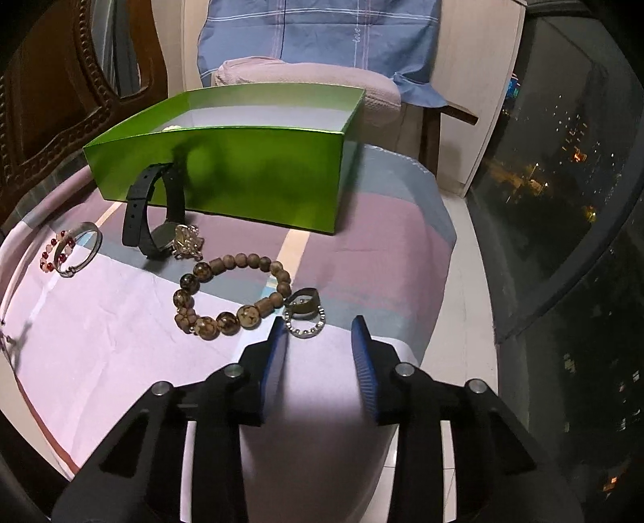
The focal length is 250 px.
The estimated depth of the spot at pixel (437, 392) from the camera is 0.064 metres.
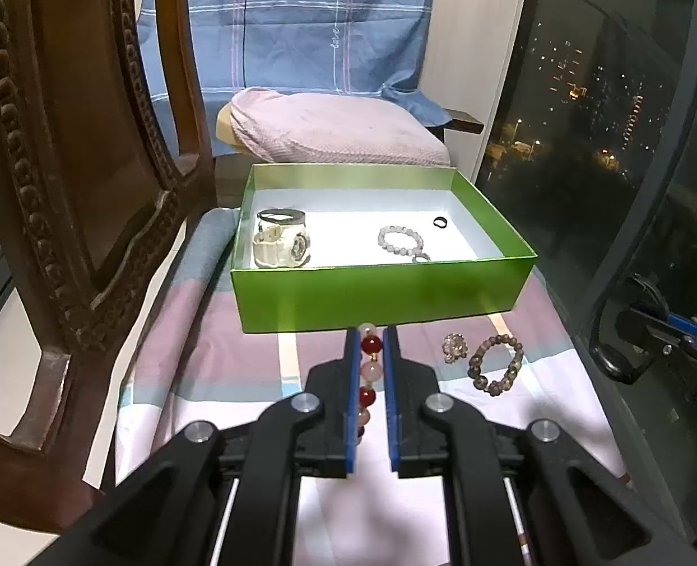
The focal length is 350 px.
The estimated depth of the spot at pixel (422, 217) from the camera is 0.464 metres.
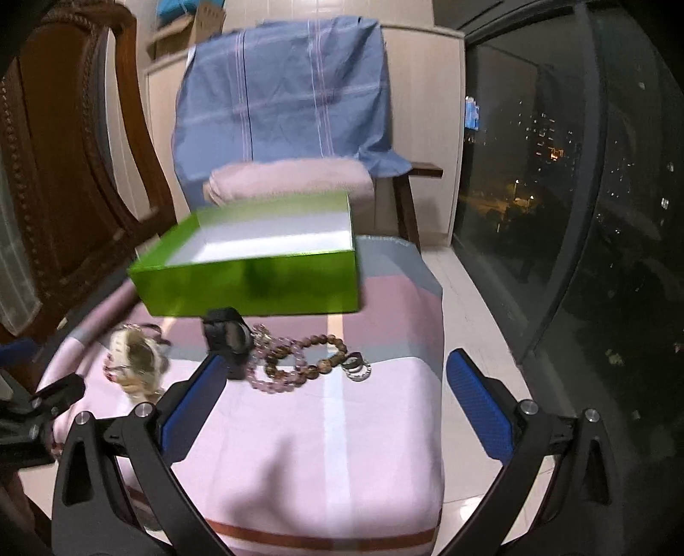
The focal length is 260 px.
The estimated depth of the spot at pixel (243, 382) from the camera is 0.206 metres.
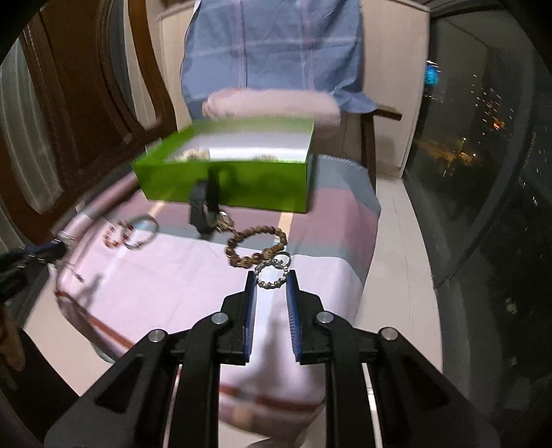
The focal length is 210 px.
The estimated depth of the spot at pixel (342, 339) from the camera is 0.063 metres.
